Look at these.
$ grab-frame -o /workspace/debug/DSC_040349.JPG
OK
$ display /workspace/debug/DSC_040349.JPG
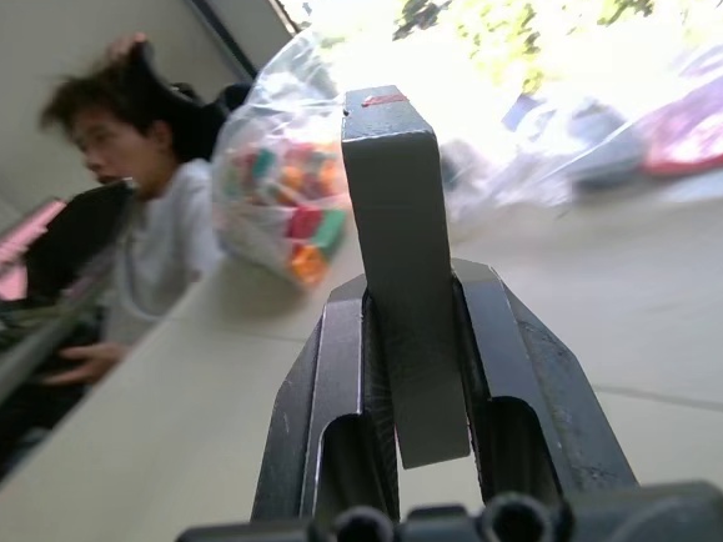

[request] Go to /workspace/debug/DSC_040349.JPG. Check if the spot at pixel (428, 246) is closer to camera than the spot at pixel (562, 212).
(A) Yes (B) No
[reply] A
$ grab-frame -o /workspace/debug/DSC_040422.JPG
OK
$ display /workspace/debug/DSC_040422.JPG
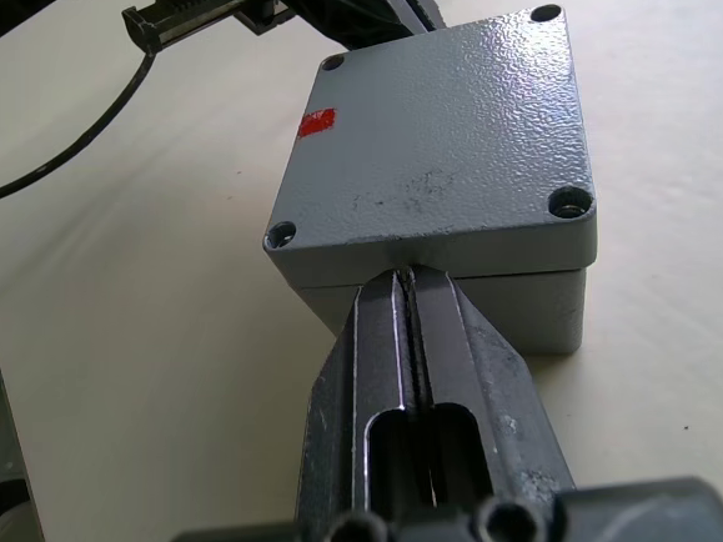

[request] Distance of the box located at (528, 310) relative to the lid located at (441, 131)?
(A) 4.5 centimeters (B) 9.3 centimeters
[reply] A
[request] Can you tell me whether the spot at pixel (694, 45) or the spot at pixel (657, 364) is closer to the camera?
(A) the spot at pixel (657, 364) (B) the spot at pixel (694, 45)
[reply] A
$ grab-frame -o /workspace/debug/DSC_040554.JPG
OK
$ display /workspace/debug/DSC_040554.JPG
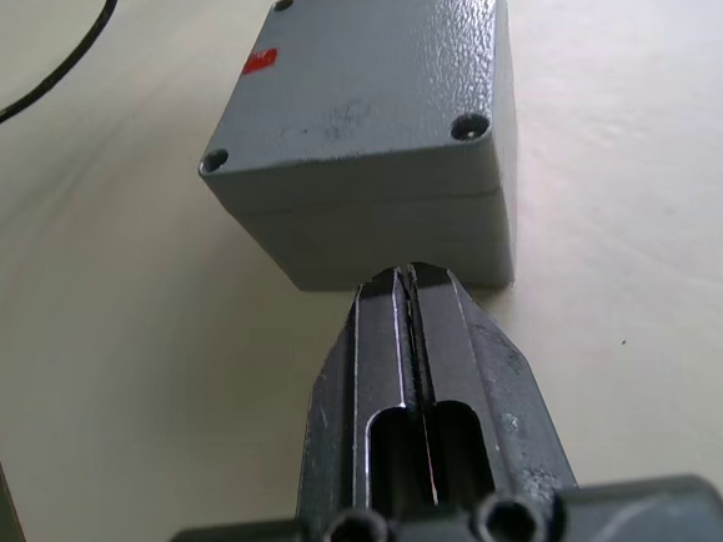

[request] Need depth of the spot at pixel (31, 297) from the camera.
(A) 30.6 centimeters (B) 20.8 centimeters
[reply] B
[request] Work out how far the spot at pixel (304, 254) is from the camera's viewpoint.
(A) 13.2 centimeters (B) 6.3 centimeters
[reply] A
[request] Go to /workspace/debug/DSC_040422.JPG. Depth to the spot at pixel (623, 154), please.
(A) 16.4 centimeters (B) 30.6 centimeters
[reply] A
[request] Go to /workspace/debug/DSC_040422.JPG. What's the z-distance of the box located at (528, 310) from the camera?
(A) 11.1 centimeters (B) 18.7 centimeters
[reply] A
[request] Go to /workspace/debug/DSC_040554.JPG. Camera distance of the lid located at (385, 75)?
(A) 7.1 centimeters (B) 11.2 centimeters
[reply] B
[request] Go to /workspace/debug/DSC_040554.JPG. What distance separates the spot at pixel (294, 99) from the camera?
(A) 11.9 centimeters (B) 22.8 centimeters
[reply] A
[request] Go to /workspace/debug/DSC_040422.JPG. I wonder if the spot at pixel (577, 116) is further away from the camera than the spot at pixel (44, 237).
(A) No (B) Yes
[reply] A
